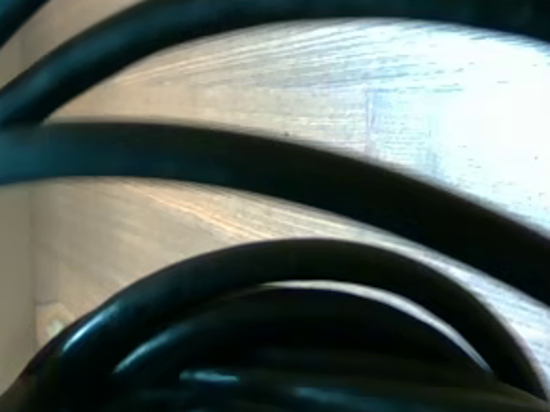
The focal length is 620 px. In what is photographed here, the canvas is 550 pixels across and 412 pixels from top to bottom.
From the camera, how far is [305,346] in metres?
0.09

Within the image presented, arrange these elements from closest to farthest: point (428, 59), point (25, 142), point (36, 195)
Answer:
1. point (25, 142)
2. point (428, 59)
3. point (36, 195)

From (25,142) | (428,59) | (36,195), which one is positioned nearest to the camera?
(25,142)

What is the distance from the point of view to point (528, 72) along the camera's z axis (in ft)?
0.78

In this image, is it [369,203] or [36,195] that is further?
[36,195]

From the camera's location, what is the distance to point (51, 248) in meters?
0.75

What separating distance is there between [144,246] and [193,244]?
89mm

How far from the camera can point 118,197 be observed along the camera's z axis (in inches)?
21.98

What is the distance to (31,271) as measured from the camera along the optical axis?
82.8 cm

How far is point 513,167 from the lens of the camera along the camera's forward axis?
0.25 meters

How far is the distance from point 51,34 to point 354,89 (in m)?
0.49

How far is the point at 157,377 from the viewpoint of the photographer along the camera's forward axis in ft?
0.28

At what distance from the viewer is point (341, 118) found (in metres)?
0.32

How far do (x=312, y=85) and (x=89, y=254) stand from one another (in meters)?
0.39

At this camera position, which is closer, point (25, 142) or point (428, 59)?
point (25, 142)

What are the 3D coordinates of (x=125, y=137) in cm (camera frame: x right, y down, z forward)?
(-1.4, -0.6, 5.5)

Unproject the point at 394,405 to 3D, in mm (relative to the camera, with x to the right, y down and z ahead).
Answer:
(14, 24, 77)

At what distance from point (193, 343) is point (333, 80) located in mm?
248

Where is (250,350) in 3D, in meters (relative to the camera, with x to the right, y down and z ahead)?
(-0.004, 0.020, 0.086)

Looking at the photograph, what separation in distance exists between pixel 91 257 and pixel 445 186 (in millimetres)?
453

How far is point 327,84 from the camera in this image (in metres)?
0.32
